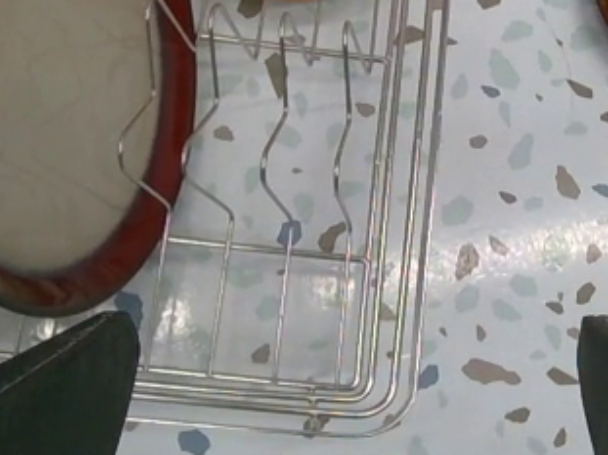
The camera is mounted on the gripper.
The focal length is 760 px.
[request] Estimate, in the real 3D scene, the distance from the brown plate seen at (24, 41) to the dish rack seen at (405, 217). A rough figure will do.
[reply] Best guess: 8in.
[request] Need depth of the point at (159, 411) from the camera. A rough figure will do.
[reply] Approximately 15in.
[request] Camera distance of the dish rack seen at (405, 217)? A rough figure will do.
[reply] About 16in.
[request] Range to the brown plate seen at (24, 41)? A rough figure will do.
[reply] The depth is 12in.
